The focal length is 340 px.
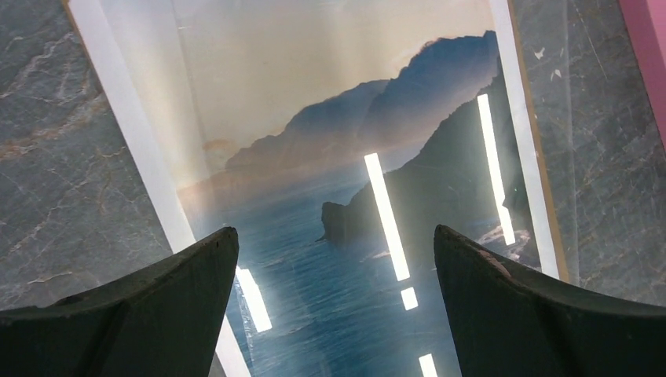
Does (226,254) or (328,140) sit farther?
(328,140)

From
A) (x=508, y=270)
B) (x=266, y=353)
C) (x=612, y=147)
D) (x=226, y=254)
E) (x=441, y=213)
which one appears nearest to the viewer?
(x=508, y=270)

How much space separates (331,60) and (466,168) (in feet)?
0.46

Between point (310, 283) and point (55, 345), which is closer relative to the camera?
point (55, 345)

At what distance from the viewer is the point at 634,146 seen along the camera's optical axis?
0.32 m

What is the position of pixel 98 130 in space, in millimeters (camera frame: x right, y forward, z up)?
(-154, 216, 38)

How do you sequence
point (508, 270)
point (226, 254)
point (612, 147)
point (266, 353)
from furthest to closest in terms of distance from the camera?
point (612, 147), point (266, 353), point (226, 254), point (508, 270)

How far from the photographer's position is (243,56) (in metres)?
0.23

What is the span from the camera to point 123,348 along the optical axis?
68 millimetres

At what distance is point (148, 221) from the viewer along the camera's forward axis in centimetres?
23.0

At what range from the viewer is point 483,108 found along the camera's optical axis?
10.87 inches

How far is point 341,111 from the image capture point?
9.78 inches

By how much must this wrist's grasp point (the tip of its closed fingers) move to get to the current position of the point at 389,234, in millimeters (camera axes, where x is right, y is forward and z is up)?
(43, 121, -17)

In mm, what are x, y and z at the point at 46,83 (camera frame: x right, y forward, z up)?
(-179, 207, 65)

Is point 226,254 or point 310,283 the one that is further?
point 310,283

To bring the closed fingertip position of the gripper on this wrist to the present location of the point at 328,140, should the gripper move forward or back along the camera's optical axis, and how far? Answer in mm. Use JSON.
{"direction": "forward", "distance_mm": 100}

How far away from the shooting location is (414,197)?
0.892 ft

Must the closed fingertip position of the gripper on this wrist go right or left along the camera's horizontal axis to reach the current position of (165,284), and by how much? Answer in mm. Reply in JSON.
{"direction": "left", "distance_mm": 42}

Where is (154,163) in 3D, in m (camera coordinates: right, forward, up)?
(-0.122, 0.224, 0.017)

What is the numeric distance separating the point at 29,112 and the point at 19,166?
1.33 inches

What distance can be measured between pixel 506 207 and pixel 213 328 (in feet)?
0.86

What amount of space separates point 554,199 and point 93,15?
1.240 ft

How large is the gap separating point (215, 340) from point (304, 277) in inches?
5.49

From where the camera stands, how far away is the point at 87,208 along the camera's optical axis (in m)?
0.22

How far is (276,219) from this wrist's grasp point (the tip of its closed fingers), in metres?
0.11

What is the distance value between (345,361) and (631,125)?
338mm

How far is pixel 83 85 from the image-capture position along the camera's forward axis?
0.21m
